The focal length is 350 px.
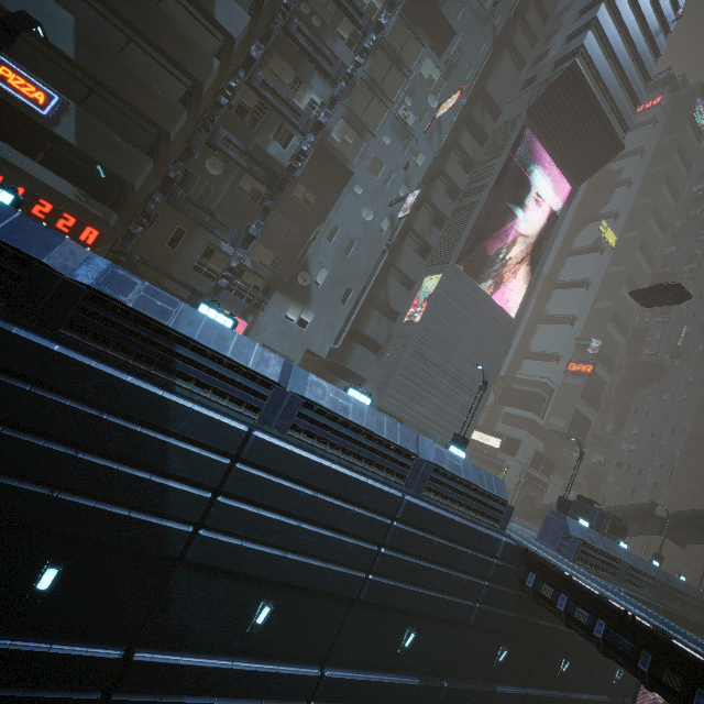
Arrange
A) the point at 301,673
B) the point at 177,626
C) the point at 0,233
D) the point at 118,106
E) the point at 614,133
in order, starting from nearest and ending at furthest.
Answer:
the point at 0,233 → the point at 177,626 → the point at 301,673 → the point at 118,106 → the point at 614,133

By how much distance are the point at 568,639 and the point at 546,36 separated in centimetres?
4726

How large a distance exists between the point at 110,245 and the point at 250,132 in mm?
10231

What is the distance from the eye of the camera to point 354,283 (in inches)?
976

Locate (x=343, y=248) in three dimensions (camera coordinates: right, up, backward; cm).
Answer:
(-57, 714, -2419)

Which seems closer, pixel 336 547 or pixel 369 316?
pixel 336 547

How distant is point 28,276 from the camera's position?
7492 millimetres

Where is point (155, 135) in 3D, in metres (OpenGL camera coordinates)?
(-9.10, 10.02, -16.31)

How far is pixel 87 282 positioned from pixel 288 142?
716 inches

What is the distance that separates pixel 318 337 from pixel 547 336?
40249 mm

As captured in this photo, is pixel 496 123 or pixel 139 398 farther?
pixel 496 123

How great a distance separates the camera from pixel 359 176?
2431cm

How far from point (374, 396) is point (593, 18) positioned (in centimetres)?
3485

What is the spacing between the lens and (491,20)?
94.3ft

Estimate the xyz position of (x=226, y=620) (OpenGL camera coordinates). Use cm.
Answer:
(-351, -750, -982)

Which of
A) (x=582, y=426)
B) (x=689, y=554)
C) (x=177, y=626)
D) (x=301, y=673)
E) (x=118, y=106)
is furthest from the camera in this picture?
(x=689, y=554)

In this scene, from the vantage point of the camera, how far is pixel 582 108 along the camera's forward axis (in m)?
29.0

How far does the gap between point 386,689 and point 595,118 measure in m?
40.7

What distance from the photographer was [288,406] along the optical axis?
10422mm

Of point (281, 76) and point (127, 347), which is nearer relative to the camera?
point (127, 347)

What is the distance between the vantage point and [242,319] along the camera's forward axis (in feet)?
64.7

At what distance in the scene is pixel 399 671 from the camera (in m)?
13.2

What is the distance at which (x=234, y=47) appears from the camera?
59.2 ft
